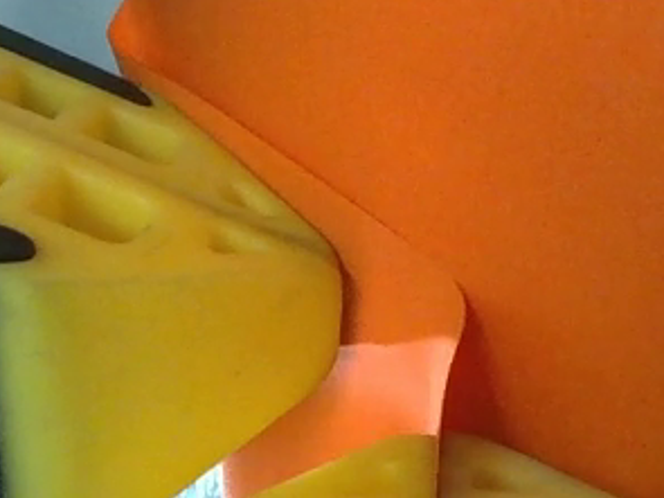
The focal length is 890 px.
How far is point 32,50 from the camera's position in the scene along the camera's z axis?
0.374 ft

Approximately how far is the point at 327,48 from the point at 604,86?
0.04 m

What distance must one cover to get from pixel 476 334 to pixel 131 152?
48 millimetres

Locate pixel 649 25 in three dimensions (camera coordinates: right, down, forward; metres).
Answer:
(0.026, -0.018, 0.070)

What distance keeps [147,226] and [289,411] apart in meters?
0.03

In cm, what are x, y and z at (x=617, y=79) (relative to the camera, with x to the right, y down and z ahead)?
(2.5, -1.4, 7.3)

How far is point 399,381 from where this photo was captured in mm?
97

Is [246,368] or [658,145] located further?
[246,368]

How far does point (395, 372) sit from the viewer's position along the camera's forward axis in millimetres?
98

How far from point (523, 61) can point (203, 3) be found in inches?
2.00

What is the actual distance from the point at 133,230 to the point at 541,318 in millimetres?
42

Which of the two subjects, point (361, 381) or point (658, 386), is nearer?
point (658, 386)

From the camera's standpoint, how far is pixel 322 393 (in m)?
0.11

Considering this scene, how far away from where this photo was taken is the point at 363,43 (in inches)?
3.74

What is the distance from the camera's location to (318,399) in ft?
0.35

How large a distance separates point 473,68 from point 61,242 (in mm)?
41

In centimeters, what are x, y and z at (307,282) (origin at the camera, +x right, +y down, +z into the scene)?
(-0.2, 0.3, 9.6)

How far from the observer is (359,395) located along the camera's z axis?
0.10 m

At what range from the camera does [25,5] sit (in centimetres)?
15.6

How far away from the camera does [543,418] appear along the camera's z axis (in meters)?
0.09
